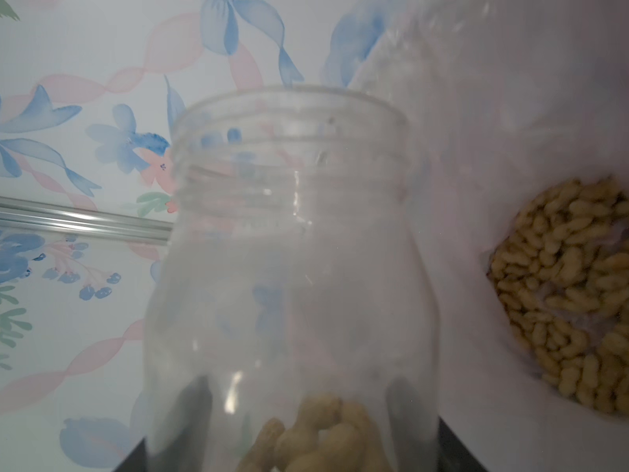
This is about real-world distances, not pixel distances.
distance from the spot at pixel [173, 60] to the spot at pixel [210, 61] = 0.051 metres
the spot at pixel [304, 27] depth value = 0.381 metres
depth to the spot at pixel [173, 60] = 0.367 metres
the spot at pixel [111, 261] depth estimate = 0.474 metres
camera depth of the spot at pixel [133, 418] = 0.340 metres
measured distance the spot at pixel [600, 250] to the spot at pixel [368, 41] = 0.374 metres
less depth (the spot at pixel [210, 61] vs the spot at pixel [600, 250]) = the spot at pixel [600, 250]
